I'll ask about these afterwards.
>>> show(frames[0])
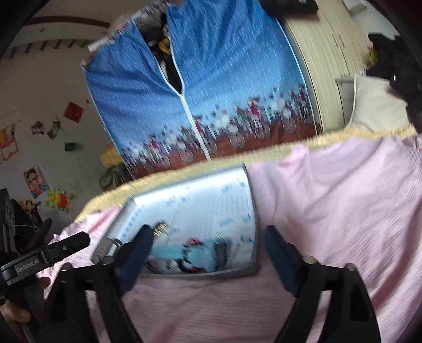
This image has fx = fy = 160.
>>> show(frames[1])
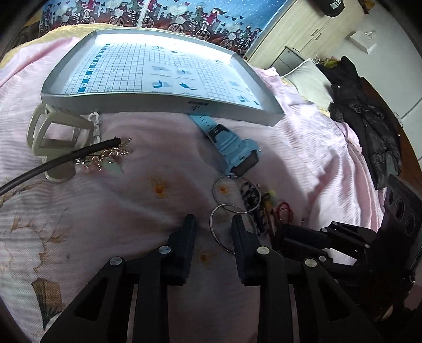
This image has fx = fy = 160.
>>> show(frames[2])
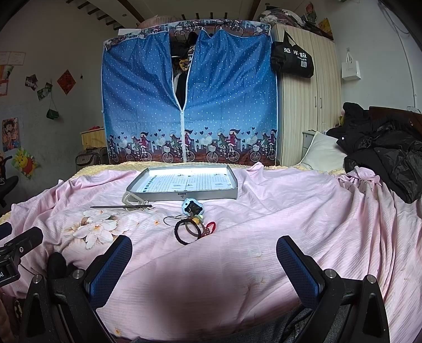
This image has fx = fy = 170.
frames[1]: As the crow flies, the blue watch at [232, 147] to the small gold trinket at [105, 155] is 111mm.
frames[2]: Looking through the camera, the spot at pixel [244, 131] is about 1309mm away.
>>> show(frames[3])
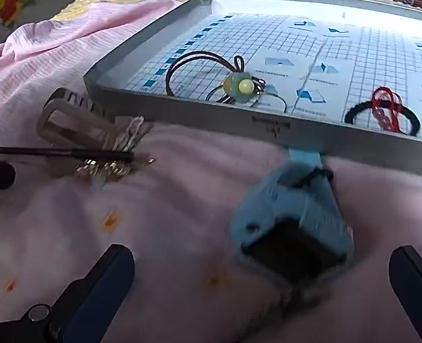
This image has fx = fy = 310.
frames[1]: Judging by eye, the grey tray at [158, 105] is 153mm from the camera.
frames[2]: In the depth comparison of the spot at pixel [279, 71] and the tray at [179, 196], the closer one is the tray at [179, 196].
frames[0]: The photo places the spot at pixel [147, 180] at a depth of 611mm.
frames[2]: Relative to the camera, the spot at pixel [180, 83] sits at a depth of 1252mm.
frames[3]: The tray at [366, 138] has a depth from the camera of 153mm.
